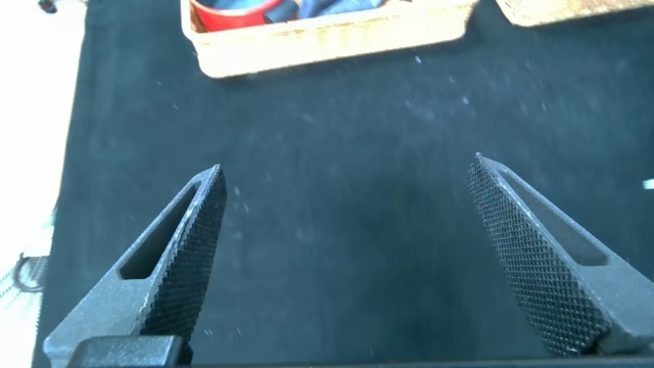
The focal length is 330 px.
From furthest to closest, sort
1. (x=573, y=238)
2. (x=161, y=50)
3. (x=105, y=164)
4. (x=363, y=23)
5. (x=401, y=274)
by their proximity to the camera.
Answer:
(x=161, y=50) → (x=363, y=23) → (x=105, y=164) → (x=401, y=274) → (x=573, y=238)

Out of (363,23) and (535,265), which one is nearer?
(535,265)

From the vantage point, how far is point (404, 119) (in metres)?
0.43

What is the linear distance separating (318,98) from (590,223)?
35.1cm

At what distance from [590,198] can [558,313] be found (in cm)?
39.3

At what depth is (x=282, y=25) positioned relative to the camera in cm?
41.6

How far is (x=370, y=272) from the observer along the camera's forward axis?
0.34 metres

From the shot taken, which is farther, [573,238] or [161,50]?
[161,50]

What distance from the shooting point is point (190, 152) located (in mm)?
410

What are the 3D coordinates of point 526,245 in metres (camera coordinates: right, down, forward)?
(0.053, 0.016, 0.085)

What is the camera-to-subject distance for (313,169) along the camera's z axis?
1.303ft

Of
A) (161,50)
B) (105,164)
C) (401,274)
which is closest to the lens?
(401,274)

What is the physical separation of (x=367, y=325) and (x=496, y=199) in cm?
25.4

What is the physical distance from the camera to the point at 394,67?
1.535 ft

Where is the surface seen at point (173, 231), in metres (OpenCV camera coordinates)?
(-0.040, 0.013, 0.090)

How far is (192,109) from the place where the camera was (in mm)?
440

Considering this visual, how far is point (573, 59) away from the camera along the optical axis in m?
0.47

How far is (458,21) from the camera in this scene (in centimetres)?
46.4

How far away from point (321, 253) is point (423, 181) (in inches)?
5.80

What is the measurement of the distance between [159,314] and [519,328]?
0.35m

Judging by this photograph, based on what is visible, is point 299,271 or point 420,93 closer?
point 299,271

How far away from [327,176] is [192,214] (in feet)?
0.99

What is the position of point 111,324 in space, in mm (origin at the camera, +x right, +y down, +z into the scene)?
(-41, 28, 64)
